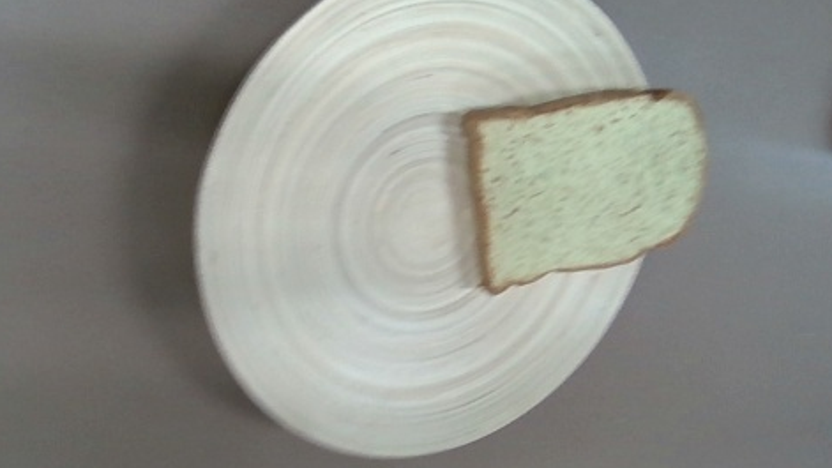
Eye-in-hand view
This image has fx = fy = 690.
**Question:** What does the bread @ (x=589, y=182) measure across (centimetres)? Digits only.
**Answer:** 14

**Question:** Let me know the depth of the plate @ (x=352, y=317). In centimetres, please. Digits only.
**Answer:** 43

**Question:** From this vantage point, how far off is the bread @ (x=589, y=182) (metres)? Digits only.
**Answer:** 0.42

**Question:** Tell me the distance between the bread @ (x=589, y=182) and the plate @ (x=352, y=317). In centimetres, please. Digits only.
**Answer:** 17

